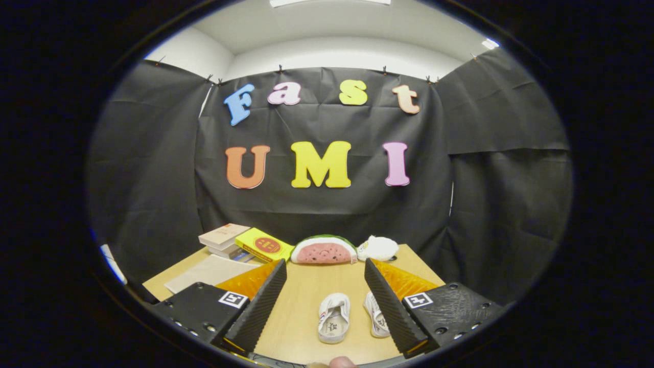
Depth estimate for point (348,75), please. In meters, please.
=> ~0.908 m
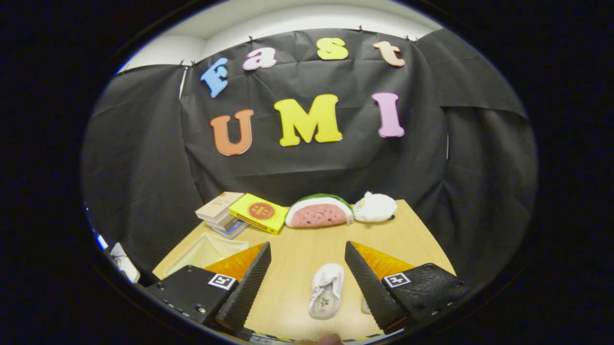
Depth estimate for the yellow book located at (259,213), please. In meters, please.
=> ~0.662 m
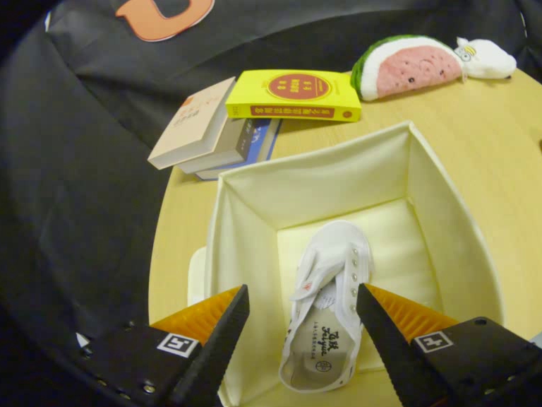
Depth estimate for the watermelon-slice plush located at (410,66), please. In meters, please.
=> ~0.307 m
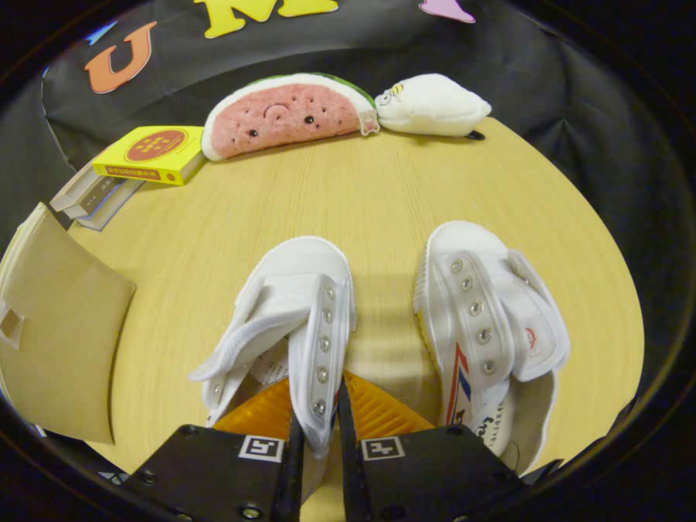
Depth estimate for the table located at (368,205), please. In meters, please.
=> ~0.259 m
